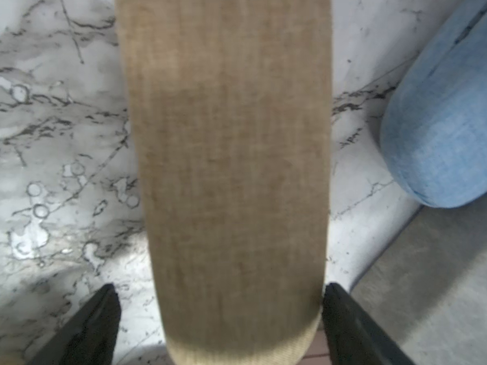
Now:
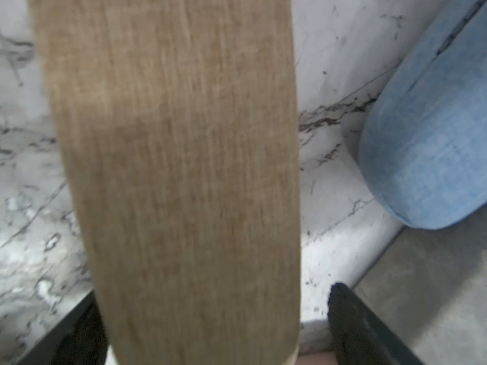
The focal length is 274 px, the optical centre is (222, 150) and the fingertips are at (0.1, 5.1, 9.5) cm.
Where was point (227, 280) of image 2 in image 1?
[265, 235]
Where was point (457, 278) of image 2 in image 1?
[469, 253]
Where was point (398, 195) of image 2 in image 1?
[417, 171]
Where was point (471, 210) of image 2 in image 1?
[484, 190]
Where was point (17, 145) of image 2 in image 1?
[75, 117]
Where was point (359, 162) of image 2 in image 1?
[380, 144]
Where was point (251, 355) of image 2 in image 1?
[280, 310]
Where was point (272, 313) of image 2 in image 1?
[302, 272]
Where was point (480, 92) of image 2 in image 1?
out of view
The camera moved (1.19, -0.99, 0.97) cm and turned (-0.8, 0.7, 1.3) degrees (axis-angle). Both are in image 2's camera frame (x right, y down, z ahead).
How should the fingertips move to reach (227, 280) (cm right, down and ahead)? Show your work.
In image 1: (265, 235)
Lens distortion: small
With the camera's turn undone = (265, 235) rotated by (0.8, -0.7, -1.3) degrees = (263, 230)
Parallax in y = 230 − 280 = -50 px
Pixels from centre = 230 − 150 = 80 px
Depth = (focal length × move down − pixels from centre × move ahead) / parallax = (274 × (-0.99) − 80 × 0.97) / (-50) = (-271.26 − 77.6) / (-50) = -348.86 / (-50) = 7.0 cm
Right of the camera ≈ 0.1 cm
Down from the camera ≈ 3.1 cm
Offset = (right, down, depth) − fingertips = (0.1, 3.1, 7.0) − (0.1, 5.1, 9.5) = (0.0, -2.0, -2.5) cm
Between the fingers? no
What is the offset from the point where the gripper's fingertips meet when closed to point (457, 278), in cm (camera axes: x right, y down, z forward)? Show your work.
In image 1: (469, 253)
Lens distortion: small
With the camera's turn undone = (469, 253) rotated by (0.8, -0.7, -1.3) degrees = (464, 242)
Parallax in y = 242 − 278 = -36 px
Pixels from centre = 242 − 150 = 92 px
Depth = (focal length × move down − pixels from centre × move ahead) / parallax = (274 × (-0.99) − 92 × 0.97) / (-36) = (-271.26 − 89.24) / (-36) = -360.5 / (-36) = 10.0 cm
Right of the camera ≈ 8.6 cm
Down from the camera ≈ 4.4 cm
Offset = (right, down, depth) − fingertips = (8.6, 4.4, 10.0) − (0.1, 5.1, 9.5) = (8.5, -0.7, 0.5) cm
Between the fingers? no
